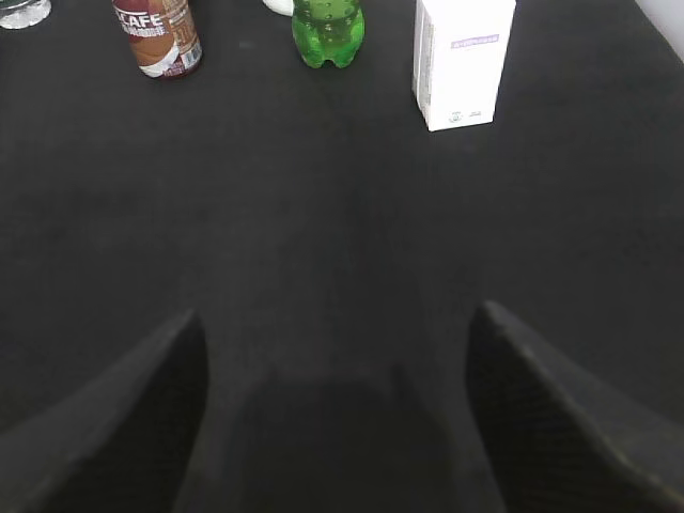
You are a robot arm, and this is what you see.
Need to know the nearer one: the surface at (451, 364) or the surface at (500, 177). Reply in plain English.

Of the surface at (451, 364) and the surface at (500, 177), the camera is closer to the surface at (451, 364).

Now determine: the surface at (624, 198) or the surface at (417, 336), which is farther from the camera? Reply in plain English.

Of the surface at (624, 198) and the surface at (417, 336), the more distant from the viewpoint is the surface at (624, 198).

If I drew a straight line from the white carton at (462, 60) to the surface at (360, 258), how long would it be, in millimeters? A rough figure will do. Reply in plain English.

Measured in 3D, the distance from the white carton at (462, 60) to the surface at (360, 258) is 145 mm.

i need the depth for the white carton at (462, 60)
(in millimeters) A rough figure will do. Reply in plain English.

In camera coordinates, the white carton at (462, 60) has a depth of 341 mm.

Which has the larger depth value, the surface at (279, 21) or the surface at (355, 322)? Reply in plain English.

Given the surface at (279, 21) and the surface at (355, 322), the farther one from the lens is the surface at (279, 21).

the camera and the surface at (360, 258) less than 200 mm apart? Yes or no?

No.

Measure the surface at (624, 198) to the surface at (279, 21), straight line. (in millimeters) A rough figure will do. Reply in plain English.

Straight-line distance, the surface at (624, 198) to the surface at (279, 21): 321 mm.

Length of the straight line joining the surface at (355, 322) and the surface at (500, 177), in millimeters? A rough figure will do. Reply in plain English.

The surface at (500, 177) lies at a distance from the surface at (355, 322) of about 143 mm.

